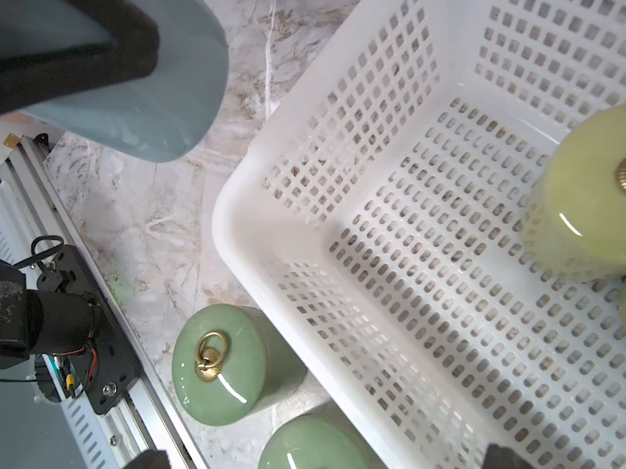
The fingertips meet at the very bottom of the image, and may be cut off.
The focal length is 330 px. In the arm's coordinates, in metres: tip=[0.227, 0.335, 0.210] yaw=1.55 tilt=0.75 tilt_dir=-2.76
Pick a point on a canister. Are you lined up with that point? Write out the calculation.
Canister: at (238, 367)
Where the gripper would land, going straight down: (388, 414)
Error right in the image ≈ -0.100 m
Error up in the image ≈ 0.021 m
Image right, in the arm's axes = (cos(yaw), sin(yaw)) = (cos(1.55), sin(1.55)) = (0.021, 1.000)
Image up, in the arm's axes = (-sin(yaw), cos(yaw)) = (-1.000, 0.021)
Move = error right × image right + error up × image up = -0.100 × (0.021, 1.000) + 0.021 × (-1.000, 0.021) = (-0.023, -0.100) m
Target = tip + move = (0.227, 0.335) + (-0.023, -0.100) = (0.204, 0.235) m
Length of the move = √((-0.023)² + (-0.100)²) = 0.103 m
Lined up (within 0.02 m)? 0.103 ≥ 0.02, so no
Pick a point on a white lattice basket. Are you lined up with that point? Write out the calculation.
White lattice basket: at (459, 352)
Where the gripper would land, going straight down: (388, 414)
Error right in the image ≈ 0.040 m
Error up in the image ≈ 0.032 m
Image right, in the arm's axes = (cos(yaw), sin(yaw)) = (cos(1.55), sin(1.55)) = (0.021, 1.000)
Image up, in the arm's axes = (-sin(yaw), cos(yaw)) = (-1.000, 0.021)
Move = error right × image right + error up × image up = 0.040 × (0.021, 1.000) + 0.032 × (-1.000, 0.021) = (-0.031, 0.041) m
Target = tip + move = (0.227, 0.335) + (-0.031, 0.041) = (0.196, 0.376) m
Length of the move = √((-0.031)² + 0.041²) = 0.051 m
Lined up (within 0.02 m)? 0.051 ≥ 0.02, so no
